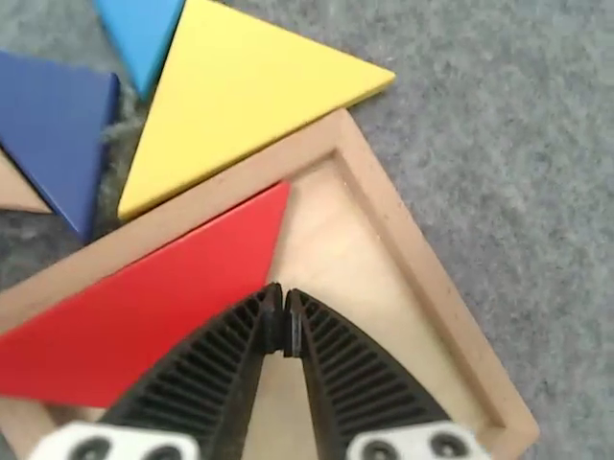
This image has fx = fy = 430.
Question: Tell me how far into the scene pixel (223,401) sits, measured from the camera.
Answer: Maybe 3.3 inches.

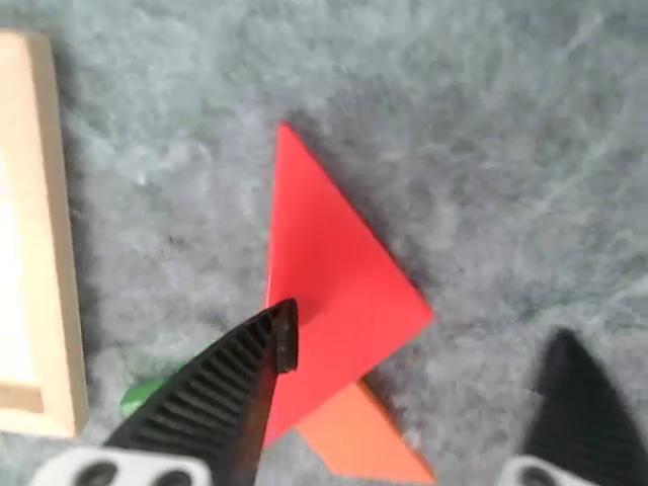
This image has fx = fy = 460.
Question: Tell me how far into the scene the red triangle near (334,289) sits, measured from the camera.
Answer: Maybe 4.9 inches.

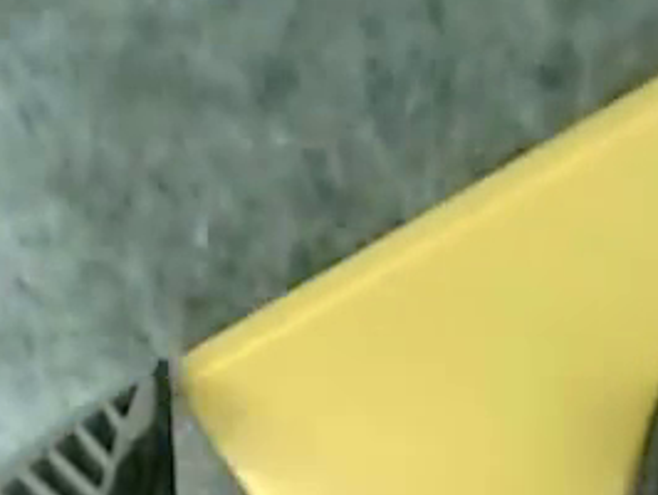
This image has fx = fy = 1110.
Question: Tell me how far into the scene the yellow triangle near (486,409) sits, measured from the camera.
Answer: Maybe 4.7 inches.

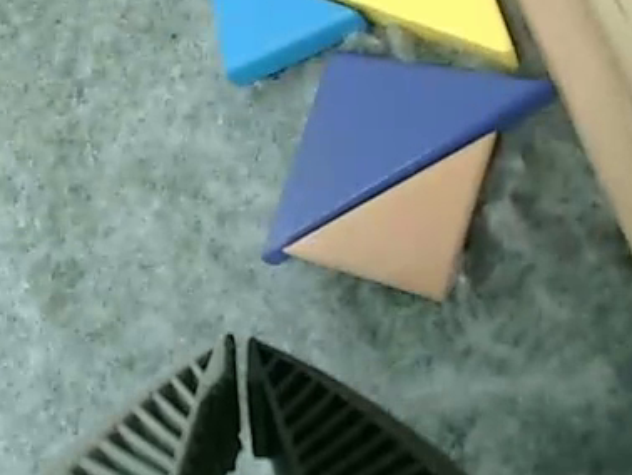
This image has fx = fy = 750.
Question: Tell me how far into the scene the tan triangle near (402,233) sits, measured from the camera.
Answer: Maybe 5.8 inches.

